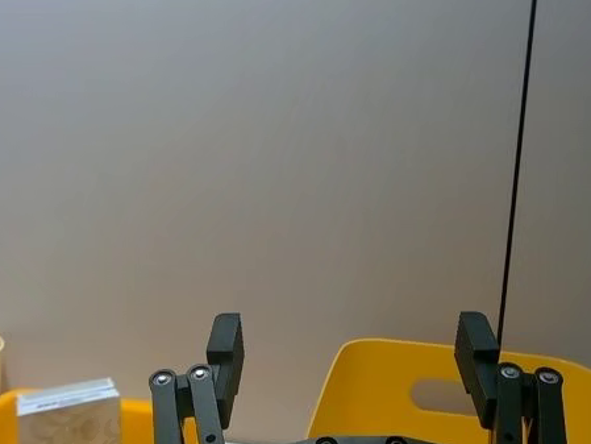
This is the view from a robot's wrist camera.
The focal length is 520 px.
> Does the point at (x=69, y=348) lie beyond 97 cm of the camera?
No
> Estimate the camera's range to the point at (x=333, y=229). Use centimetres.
Looks like 44.8 cm.
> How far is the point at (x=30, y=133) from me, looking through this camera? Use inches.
Its depth is about 18.9 in.
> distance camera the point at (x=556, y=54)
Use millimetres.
Around 402 mm.
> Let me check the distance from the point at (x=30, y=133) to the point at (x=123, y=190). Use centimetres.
I'd say 10.0 cm.
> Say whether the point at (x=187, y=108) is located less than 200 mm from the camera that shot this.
No
